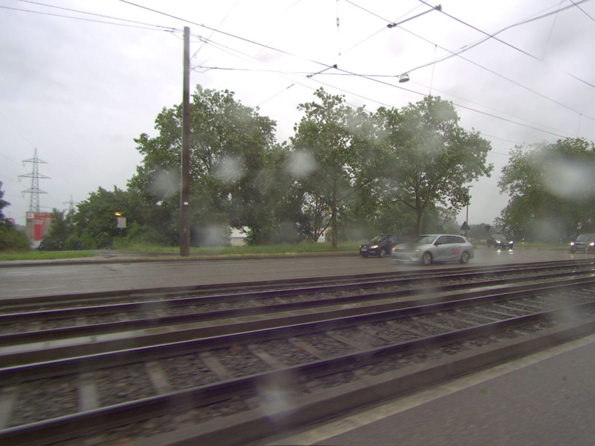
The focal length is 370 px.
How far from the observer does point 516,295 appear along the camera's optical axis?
9.12 m

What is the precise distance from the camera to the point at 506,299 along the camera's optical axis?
869cm

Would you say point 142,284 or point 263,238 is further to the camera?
point 263,238

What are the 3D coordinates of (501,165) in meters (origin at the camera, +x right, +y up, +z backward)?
(29.95, 8.08, -53.46)

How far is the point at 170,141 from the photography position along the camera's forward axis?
41.9 m

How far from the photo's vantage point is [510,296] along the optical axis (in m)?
8.88

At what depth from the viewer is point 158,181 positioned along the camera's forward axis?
1476 inches

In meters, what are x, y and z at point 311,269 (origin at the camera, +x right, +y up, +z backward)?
(0.53, -1.68, -13.66)

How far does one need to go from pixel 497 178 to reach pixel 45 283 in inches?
2248

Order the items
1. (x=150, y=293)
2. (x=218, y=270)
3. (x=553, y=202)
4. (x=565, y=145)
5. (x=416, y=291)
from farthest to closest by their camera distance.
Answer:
(x=553, y=202) > (x=565, y=145) > (x=218, y=270) > (x=416, y=291) > (x=150, y=293)

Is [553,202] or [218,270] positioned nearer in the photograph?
[218,270]

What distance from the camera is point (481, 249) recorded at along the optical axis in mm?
18721

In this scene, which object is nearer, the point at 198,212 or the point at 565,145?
the point at 198,212

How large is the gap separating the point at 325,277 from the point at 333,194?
786 inches

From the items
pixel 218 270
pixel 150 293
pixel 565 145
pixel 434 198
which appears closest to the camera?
pixel 150 293

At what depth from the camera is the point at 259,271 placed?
1303cm

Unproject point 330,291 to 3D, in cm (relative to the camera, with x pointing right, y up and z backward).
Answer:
(89, -176, -981)

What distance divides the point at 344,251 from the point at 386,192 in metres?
13.6

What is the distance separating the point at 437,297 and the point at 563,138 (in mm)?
55345

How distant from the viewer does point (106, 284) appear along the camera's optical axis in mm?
9693

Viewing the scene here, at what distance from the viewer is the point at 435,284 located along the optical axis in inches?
443

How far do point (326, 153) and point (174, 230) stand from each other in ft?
60.8

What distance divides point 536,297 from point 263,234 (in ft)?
135
